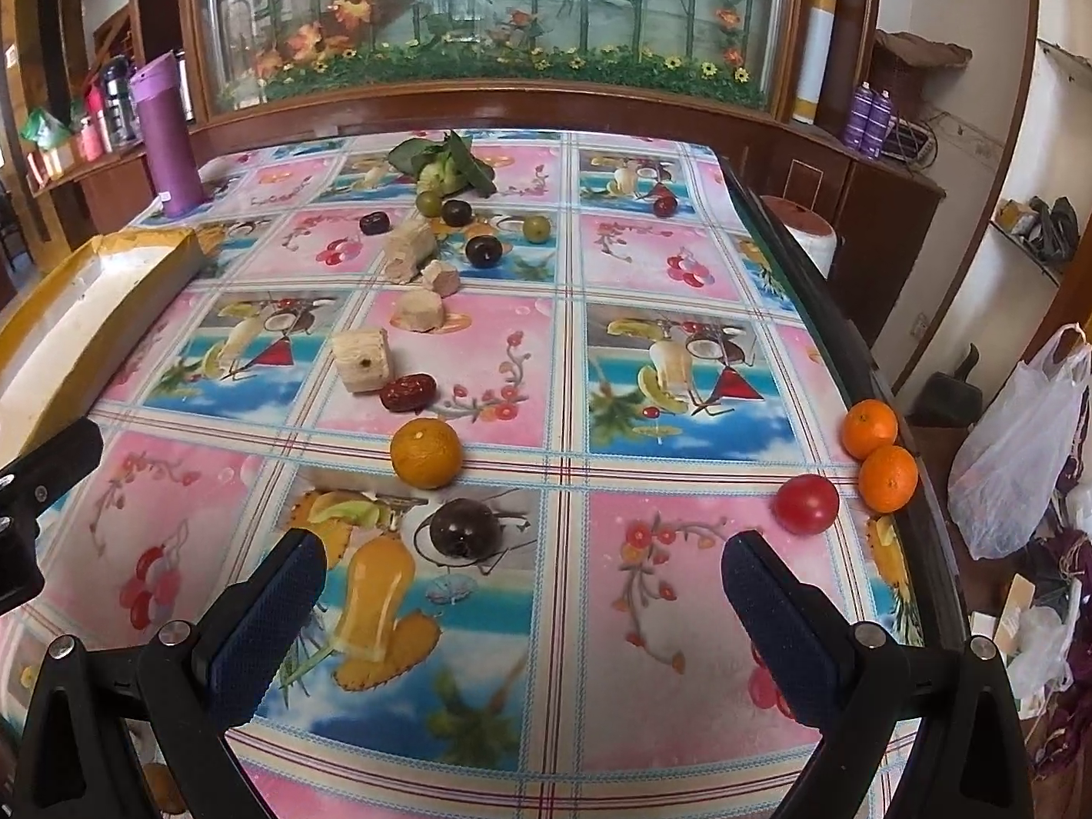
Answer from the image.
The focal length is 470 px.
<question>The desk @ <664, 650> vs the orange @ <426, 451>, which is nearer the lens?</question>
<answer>The desk.</answer>
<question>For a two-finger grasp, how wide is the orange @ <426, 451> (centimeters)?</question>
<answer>~3 cm.</answer>
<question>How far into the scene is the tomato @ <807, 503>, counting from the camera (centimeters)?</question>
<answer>~18 cm.</answer>
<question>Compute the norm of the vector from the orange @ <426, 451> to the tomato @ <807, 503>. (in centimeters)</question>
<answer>~17 cm.</answer>
